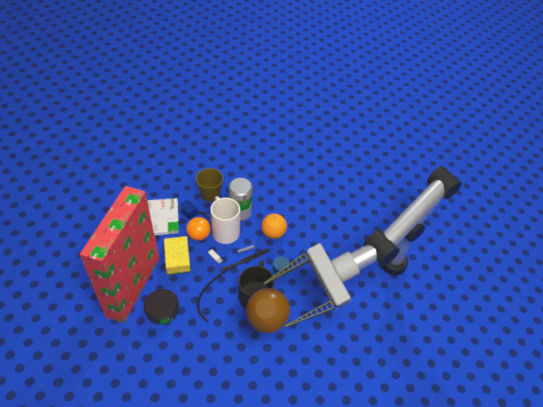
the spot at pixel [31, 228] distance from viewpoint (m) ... 1.52
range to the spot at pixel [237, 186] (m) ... 1.49
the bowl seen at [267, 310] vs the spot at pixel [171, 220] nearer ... bowl seen at [267, 310]
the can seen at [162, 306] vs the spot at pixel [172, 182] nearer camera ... can seen at [162, 306]
